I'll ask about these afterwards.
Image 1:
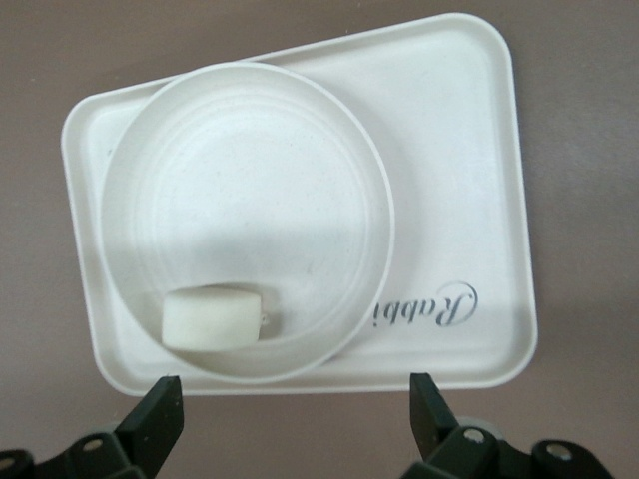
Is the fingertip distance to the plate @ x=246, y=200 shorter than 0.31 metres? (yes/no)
Yes

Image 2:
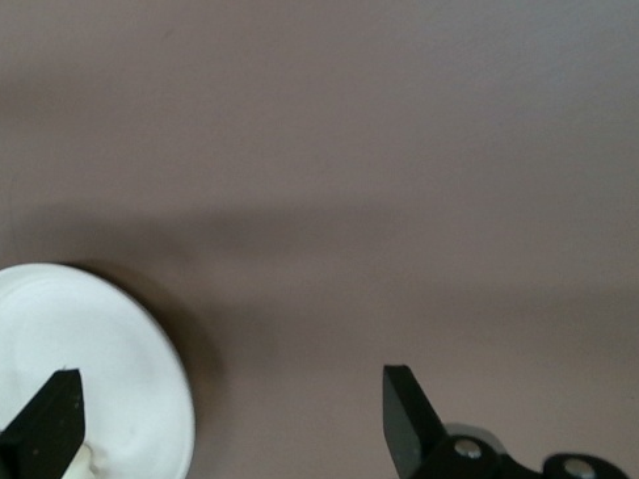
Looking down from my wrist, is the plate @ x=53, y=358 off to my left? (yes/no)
Yes

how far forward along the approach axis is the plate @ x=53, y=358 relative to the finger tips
~0.190 metres

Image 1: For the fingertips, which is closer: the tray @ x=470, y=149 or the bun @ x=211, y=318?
The bun

